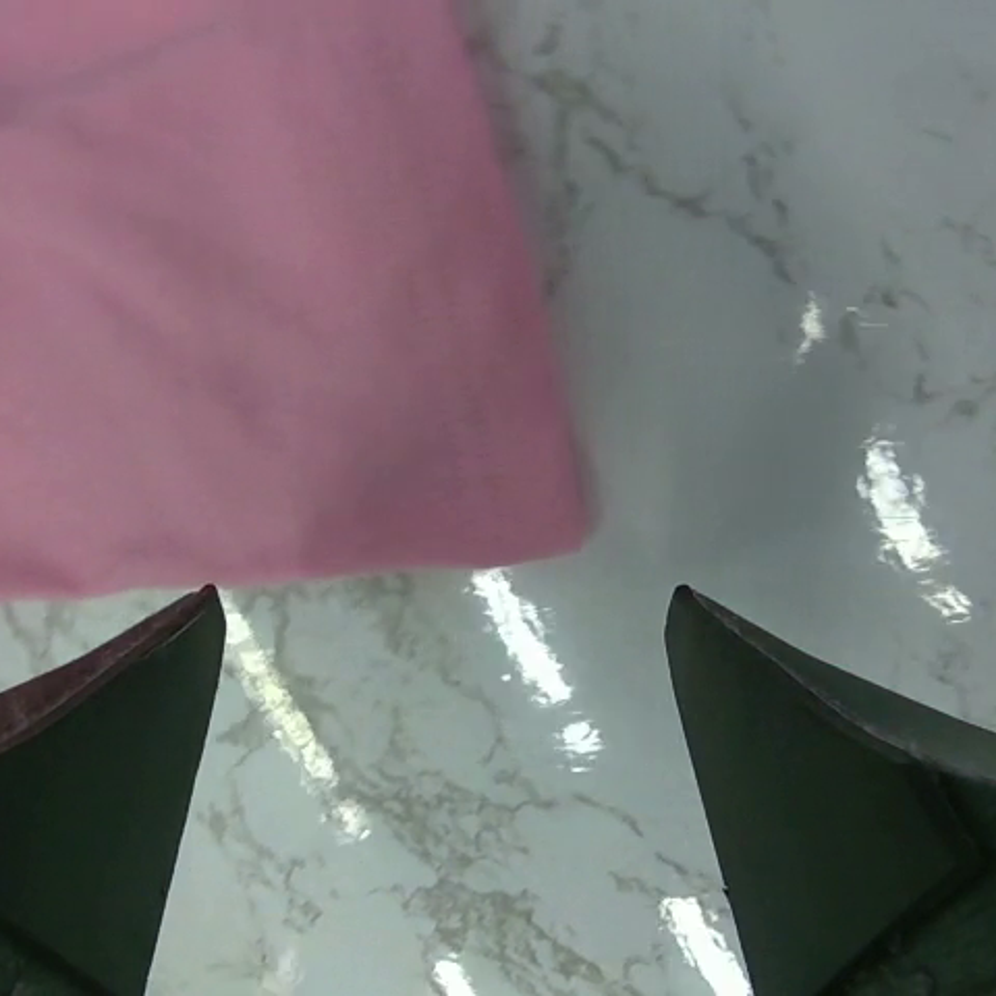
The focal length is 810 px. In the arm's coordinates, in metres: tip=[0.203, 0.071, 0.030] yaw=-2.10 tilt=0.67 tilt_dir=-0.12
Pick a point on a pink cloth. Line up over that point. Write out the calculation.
Pink cloth: at (169, 301)
Going straight down, the gripper lands at: (475, 573)
Offset right in the picture ≈ -0.067 m
Offset up in the picture ≈ 0.056 m
Picture right, in the arm's axes = (cos(yaw), sin(yaw)) = (cos(-2.10), sin(-2.10)) = (-0.505, -0.863)
Picture up, in the arm's axes = (-sin(yaw), cos(yaw)) = (0.863, -0.505)
Move = offset right * picture right + offset up * picture up = -0.067 * (-0.505, -0.863) + 0.056 * (0.863, -0.505) = (0.082, 0.030) m
Goal = tip + move = (0.203, 0.071) + (0.082, 0.030) = (0.285, 0.101) m
Distance to move = sqrt(0.082^2 + 0.030^2) = 0.087 m
Lined up to begin with (within 0.02 m)? 0.087 >= 0.02, so no
